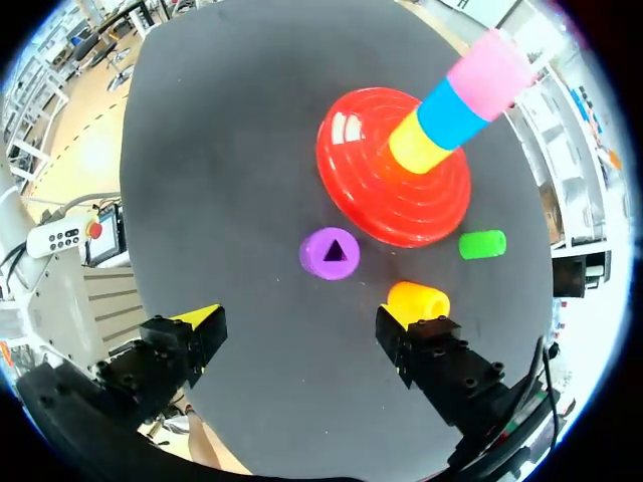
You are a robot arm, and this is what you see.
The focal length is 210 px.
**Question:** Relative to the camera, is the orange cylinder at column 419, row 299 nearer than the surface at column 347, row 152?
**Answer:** yes

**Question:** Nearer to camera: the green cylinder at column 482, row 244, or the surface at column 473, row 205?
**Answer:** the green cylinder at column 482, row 244

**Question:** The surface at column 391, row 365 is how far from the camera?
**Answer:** 167 mm

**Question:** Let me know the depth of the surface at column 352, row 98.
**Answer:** 170 mm

